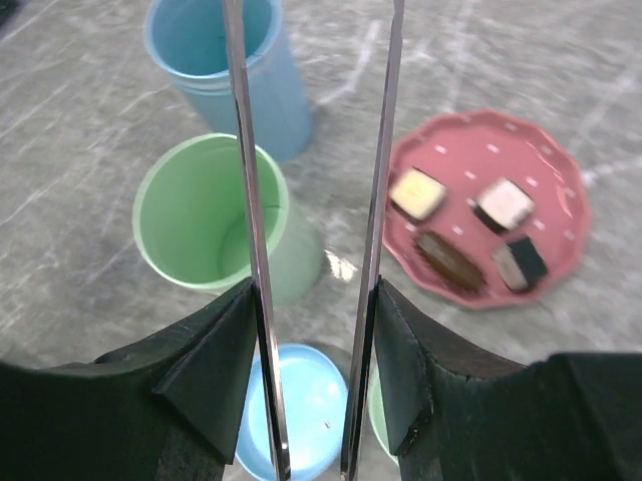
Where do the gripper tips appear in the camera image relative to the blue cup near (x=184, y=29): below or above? Below
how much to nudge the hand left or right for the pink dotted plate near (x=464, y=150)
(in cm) Right by 14.2 centimeters
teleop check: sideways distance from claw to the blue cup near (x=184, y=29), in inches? Left by 4.8 inches
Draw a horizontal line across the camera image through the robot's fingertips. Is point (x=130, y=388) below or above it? Below
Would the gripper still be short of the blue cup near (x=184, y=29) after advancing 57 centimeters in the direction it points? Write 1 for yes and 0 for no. 0
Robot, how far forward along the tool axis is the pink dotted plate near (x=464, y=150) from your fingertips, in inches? 9.6 inches
